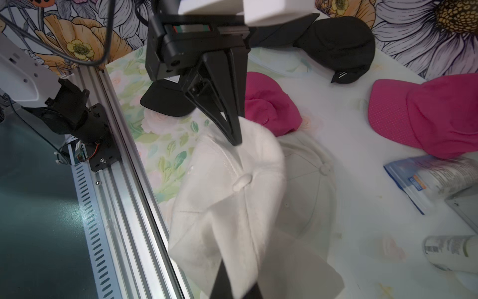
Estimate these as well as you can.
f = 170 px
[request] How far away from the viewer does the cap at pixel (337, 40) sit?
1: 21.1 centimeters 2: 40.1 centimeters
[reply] 2
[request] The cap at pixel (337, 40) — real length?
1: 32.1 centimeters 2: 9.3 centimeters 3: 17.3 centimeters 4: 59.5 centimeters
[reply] 3
